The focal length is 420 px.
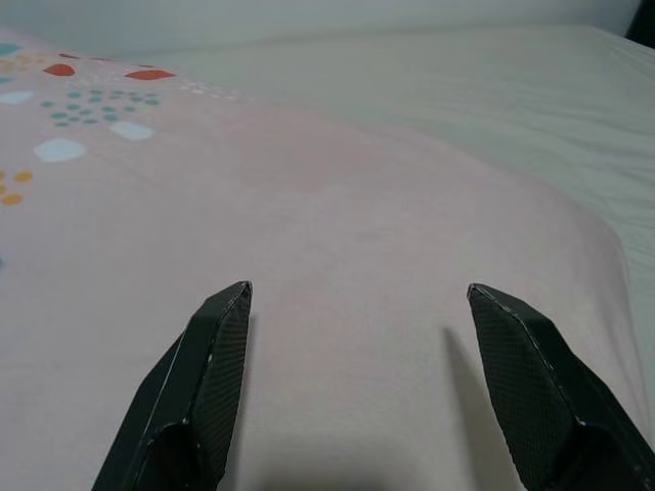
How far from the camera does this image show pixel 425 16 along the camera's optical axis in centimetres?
88.0

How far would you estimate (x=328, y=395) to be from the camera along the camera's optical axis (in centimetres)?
12.1

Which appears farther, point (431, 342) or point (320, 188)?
point (320, 188)

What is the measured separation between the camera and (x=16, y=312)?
0.133 metres

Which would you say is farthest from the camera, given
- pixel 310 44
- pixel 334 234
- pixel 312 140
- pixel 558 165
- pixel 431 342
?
pixel 310 44

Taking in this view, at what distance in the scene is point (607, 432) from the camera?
64 mm

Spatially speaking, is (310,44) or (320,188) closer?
(320,188)

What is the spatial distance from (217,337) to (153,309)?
2.62 inches

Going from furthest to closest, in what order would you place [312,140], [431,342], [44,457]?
[312,140] → [431,342] → [44,457]

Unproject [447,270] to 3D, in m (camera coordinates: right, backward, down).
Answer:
(0.047, -0.164, 0.012)

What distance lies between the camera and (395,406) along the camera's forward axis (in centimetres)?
12.1

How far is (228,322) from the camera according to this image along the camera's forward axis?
0.089 meters

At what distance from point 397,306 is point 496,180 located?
114 millimetres

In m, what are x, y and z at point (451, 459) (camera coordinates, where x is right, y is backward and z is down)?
(0.033, -0.113, 0.060)

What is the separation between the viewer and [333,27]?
2.830 feet

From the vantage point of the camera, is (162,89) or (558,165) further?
(558,165)

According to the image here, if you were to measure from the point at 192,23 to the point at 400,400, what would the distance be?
2.935 ft

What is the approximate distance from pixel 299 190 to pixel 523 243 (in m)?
0.104

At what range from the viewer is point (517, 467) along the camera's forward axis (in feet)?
0.274

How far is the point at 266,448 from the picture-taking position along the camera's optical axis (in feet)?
0.361

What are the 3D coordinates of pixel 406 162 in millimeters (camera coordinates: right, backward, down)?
(41, -222, -42)

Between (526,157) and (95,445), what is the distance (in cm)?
56.1

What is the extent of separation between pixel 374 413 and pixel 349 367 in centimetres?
1.5
